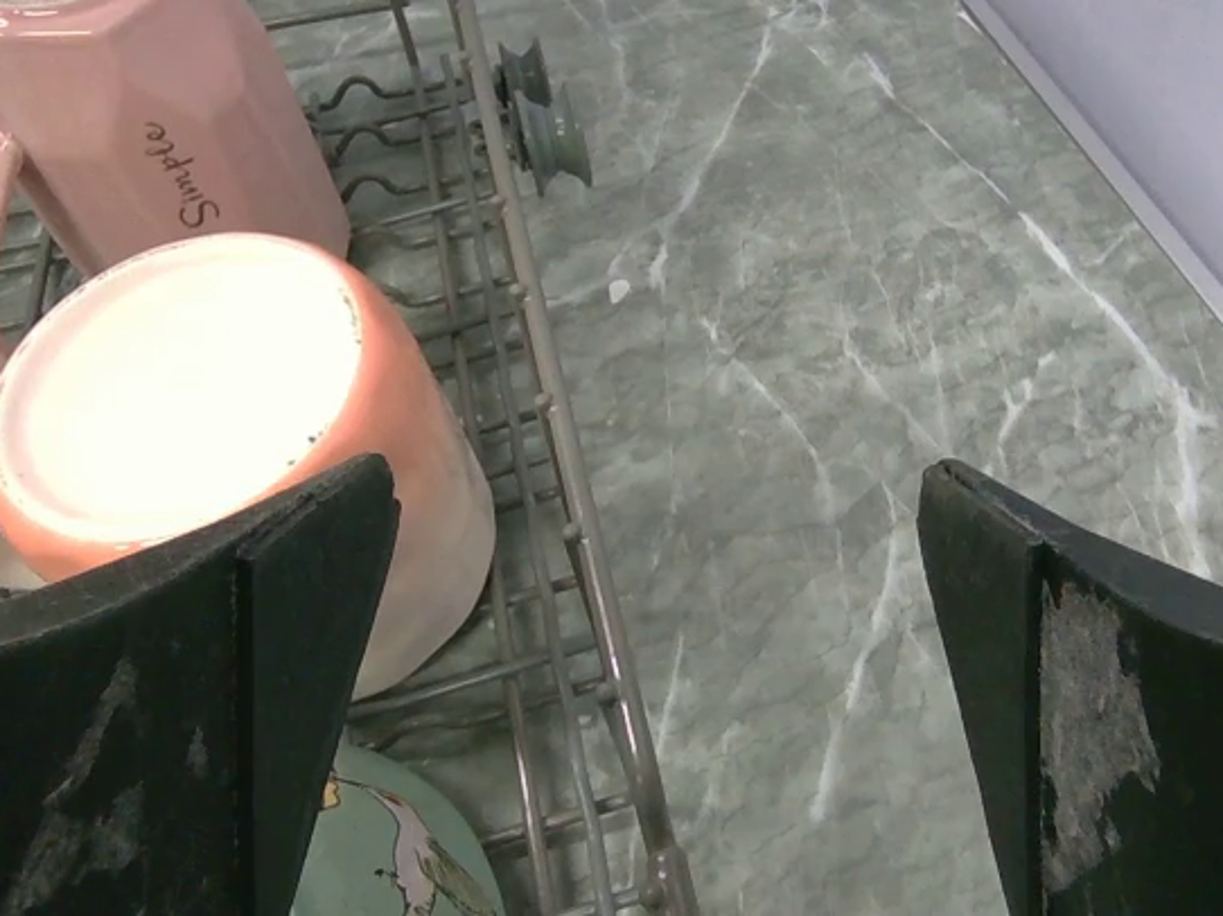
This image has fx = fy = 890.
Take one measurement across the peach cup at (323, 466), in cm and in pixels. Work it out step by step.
Actual size ≈ 11.1 cm
Opposite edges: (15, 351), (494, 531)
Size in pixels = √((494 − 15)² + (531 − 351)²) = 512 px
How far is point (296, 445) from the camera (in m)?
0.162
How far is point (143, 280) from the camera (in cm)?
18.5
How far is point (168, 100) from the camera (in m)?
0.222
